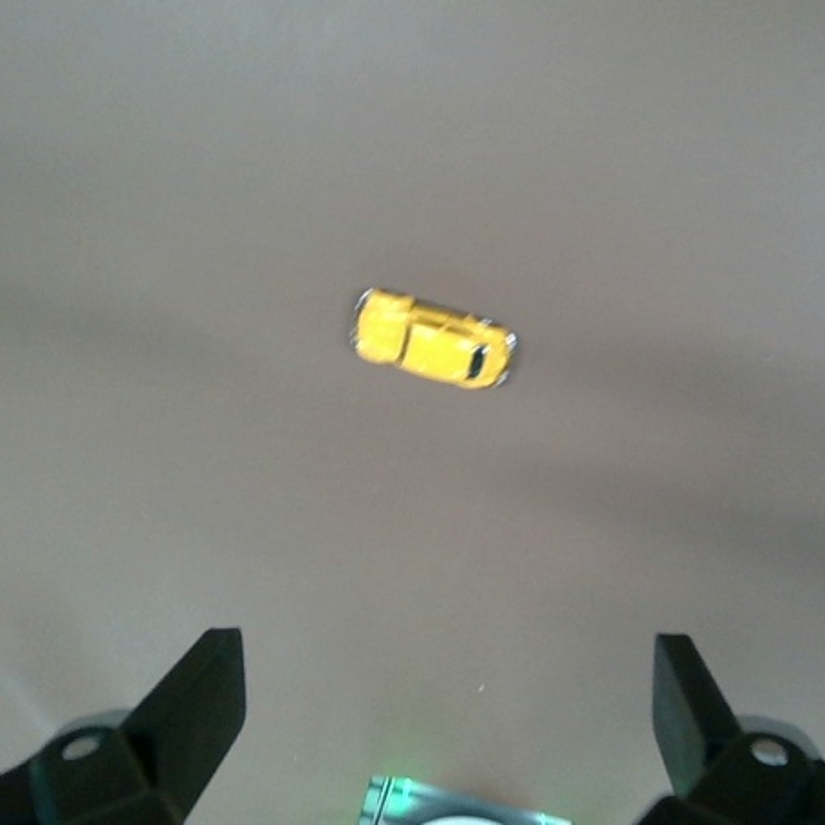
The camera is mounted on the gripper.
Q: Tell me if the tool tip is pointed at the yellow beetle car with no more than 3 cm of miss. (yes/no)
A: No
Q: Along the approach direction, how far must the gripper still advance to reach the yellow beetle car?
A: 31 cm
